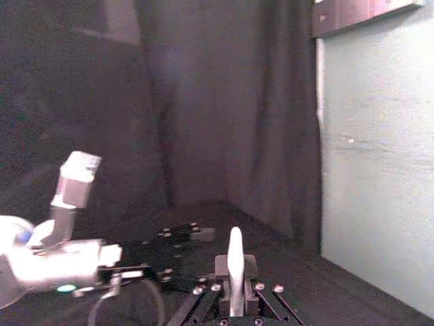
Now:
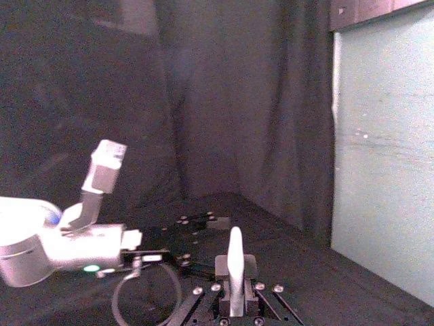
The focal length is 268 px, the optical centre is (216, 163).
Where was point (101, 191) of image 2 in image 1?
[73, 206]
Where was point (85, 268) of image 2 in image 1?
[58, 288]
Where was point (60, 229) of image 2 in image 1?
[31, 248]
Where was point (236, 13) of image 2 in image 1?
[219, 20]
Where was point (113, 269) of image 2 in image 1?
[92, 288]
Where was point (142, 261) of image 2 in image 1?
[121, 278]
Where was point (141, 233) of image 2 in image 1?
[120, 248]
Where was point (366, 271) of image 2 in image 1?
[355, 278]
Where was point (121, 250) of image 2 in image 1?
[99, 267]
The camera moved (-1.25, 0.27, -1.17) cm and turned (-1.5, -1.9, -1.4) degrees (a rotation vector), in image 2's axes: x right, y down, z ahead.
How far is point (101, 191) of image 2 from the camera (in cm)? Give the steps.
Match in image 1: (73, 206)
Lens distortion: small
Corrected for the turn = (73, 206) rotated by (1.5, 1.9, 1.4) degrees = (84, 195)
Disparity in x = 84 - 101 = -17 px
Pixels from centre = 84 - 216 = -132 px
Depth = (focal length * move right - pixels from centre * move ahead) / disparity = (268 * (-1.25) - (-132) * (-1.17)) / (-17) = (-335 - 154.44) / (-17) = -489.44 / (-17) = 28.8 cm
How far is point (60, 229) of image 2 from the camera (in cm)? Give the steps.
Match in image 1: (31, 248)
Lens distortion: small
Corrected for the turn = (31, 248) rotated by (1.5, 1.9, 1.4) degrees = (43, 234)
Disparity in x = 43 - 60 = -17 px
Pixels from centre = 43 - 216 = -173 px
Depth = (focal length * move right - pixels from centre * move ahead) / disparity = (268 * (-1.25) - (-173) * (-1.17)) / (-17) = (-335 - 202.41) / (-17) = -537.41 / (-17) = 31.6 cm
